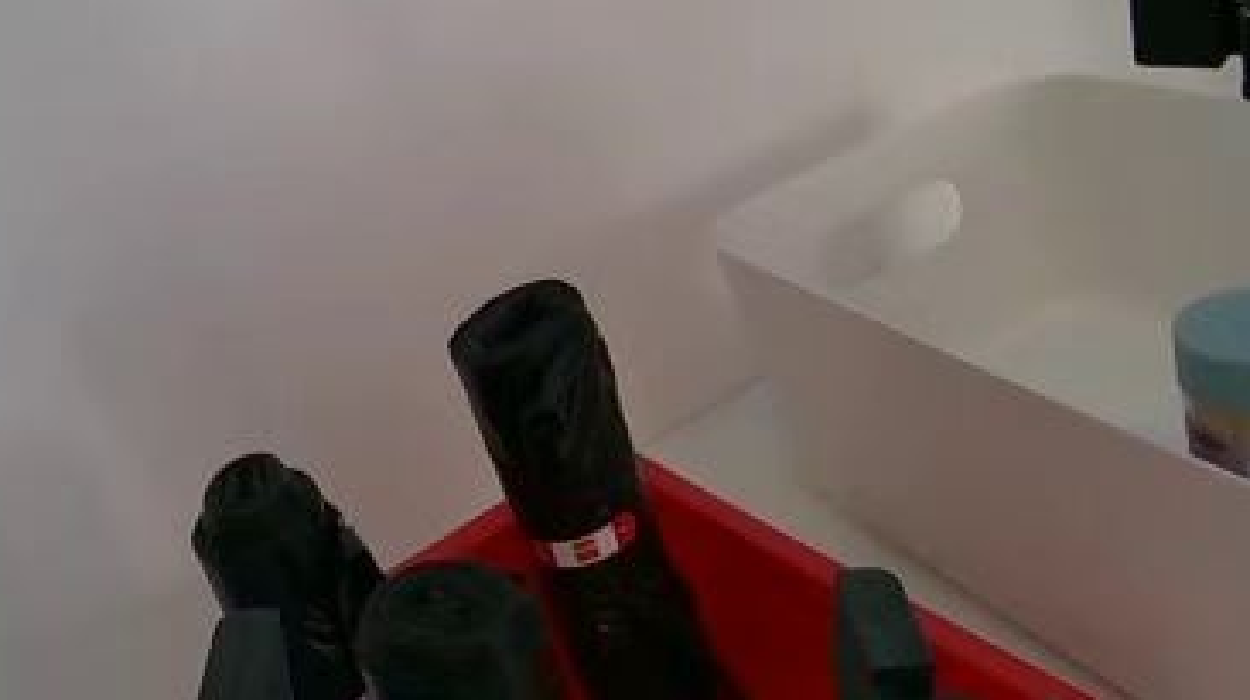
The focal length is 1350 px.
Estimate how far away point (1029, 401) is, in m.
0.39
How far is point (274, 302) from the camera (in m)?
0.53
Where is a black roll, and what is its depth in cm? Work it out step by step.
Location: (534, 363)
Opposite edges: (527, 536), (642, 492)
Span in the image = √((642 - 527)² + (536 - 492)²) = 123 px
True span ≈ 3.8 cm
Distance = focal length × true span / span in the image = 1350 × 3.8 / 123 = 41.7 cm
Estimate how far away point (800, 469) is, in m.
0.57
